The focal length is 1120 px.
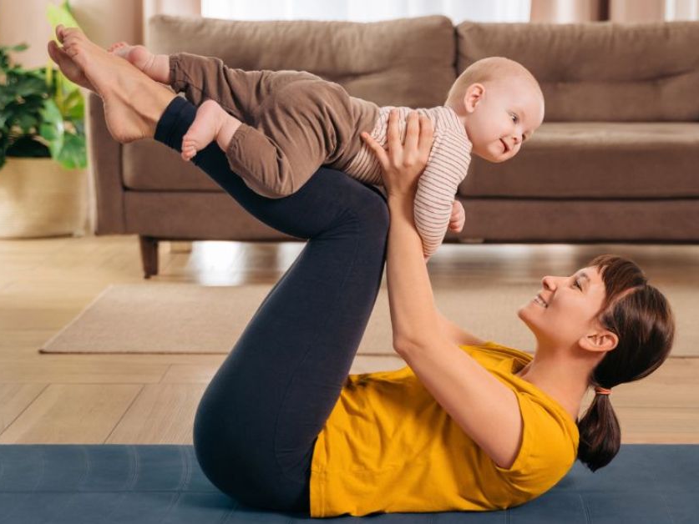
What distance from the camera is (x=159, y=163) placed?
3717 mm

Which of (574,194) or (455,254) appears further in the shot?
(455,254)

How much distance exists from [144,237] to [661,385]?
1941 mm

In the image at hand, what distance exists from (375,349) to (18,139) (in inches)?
92.6

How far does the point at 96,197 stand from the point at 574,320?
254cm

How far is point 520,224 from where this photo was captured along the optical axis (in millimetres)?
3713

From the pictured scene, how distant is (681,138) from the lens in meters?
3.67

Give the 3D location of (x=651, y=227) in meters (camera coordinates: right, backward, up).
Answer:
(1.00, -3.69, 0.12)

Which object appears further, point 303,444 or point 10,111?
point 10,111

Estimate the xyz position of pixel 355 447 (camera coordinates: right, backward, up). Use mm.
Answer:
(8, -1603, -266)

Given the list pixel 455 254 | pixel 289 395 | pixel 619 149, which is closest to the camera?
pixel 289 395

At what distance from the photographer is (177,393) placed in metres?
2.60

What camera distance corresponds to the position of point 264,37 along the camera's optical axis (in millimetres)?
4167

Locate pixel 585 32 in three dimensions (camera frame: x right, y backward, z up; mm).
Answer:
(918, -4319, 895)

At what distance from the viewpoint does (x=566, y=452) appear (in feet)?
5.07

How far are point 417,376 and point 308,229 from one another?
26cm

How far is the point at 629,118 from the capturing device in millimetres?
4269

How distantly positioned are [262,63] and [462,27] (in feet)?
2.58

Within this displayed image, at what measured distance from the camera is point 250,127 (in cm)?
151

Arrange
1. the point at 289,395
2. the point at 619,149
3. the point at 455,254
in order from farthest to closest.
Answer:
the point at 455,254, the point at 619,149, the point at 289,395

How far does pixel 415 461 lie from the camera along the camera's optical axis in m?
1.60

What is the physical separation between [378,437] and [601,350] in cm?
34

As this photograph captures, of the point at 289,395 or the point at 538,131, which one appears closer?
the point at 289,395
